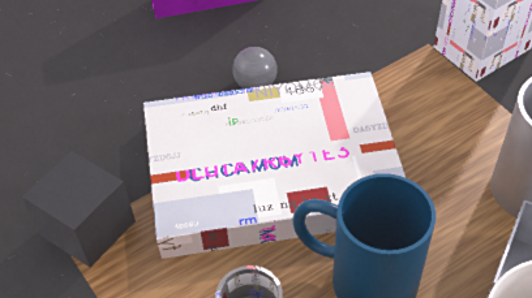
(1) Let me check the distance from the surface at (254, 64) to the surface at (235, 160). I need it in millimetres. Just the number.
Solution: 110
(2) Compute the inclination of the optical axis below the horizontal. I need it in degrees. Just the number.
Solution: 50
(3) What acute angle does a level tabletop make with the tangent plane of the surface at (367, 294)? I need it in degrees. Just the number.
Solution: 90
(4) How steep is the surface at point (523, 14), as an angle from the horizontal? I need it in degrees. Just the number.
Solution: 90
